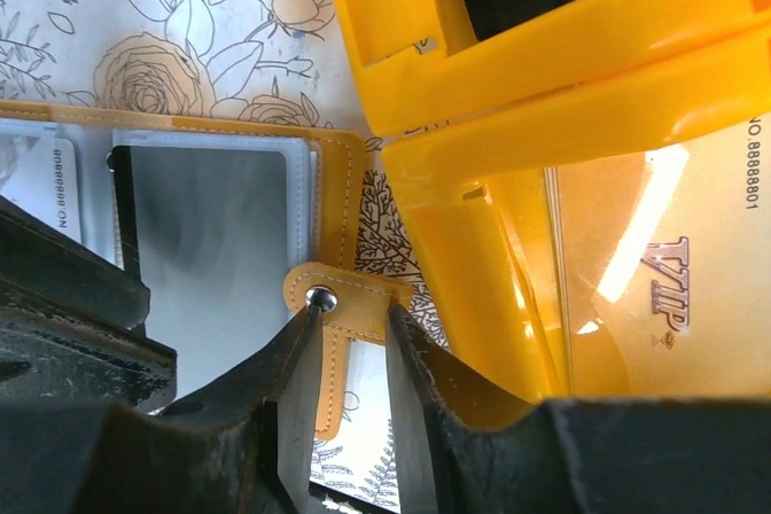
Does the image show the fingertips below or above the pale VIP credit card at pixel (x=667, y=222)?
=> below
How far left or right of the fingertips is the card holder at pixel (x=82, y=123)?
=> left 8.4 cm
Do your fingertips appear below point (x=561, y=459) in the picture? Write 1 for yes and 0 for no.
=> 0
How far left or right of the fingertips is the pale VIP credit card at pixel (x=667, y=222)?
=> right 8.5 cm
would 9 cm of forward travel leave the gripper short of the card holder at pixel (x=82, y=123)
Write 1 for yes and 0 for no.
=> 0
